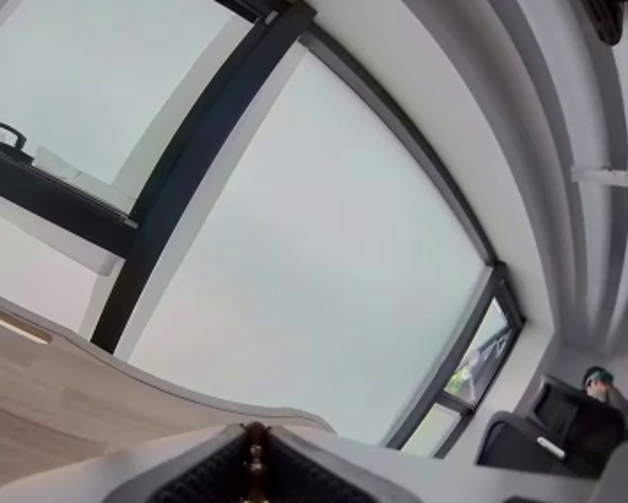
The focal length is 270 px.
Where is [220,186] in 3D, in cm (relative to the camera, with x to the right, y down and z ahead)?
(-27.4, -20.1, 77.1)

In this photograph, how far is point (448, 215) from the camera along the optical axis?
1.342 metres

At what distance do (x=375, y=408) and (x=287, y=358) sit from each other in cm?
71.0

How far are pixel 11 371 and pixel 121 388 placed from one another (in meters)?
0.153

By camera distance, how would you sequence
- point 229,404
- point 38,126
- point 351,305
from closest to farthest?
1. point 229,404
2. point 38,126
3. point 351,305

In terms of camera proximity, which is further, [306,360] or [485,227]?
[485,227]

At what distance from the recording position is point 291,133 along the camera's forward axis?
871 millimetres

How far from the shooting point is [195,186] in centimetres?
63.5

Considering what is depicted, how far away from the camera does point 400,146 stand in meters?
1.121

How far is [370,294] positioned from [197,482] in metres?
1.130

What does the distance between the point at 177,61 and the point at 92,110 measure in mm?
281

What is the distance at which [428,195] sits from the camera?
1.246 m

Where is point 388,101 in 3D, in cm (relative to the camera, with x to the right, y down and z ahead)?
(29.2, -56.3, 98.6)

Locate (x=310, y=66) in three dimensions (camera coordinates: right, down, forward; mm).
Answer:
(12, -648, 878)

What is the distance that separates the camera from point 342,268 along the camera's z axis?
3.427ft

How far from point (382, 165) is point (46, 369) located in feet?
3.839

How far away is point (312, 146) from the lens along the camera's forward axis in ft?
3.006

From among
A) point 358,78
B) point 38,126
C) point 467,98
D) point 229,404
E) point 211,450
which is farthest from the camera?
point 358,78

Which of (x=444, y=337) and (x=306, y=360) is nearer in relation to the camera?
(x=306, y=360)

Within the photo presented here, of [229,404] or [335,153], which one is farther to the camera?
[335,153]

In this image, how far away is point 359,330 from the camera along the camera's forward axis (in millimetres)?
1144

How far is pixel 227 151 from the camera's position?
0.770m

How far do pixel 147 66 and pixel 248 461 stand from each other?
92.0cm
